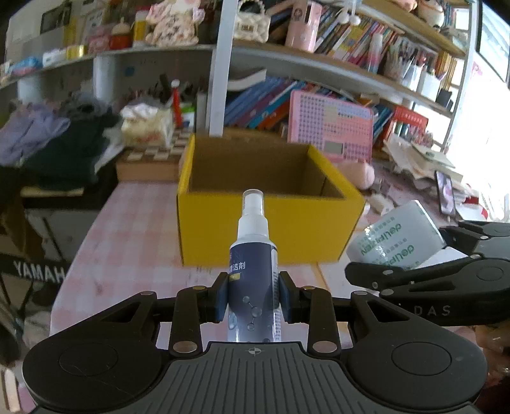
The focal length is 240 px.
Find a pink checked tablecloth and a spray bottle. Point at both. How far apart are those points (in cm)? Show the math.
Pink checked tablecloth: at (127, 229), depth ≈ 35.0 cm
Spray bottle: at (253, 271), depth ≈ 13.5 cm
Offset in the image plane ≈ 20.8 cm
Depth offset = 35.0 − 13.5 = 21.5 cm
Total distance = √(offset in the image plane² + depth offset²) = √(20.8² + 21.5²) = 29.9 cm
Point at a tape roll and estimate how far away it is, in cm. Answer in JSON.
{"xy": [395, 237], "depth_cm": 14.7}
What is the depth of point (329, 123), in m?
0.692
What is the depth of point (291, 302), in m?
0.101
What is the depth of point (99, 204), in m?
0.414
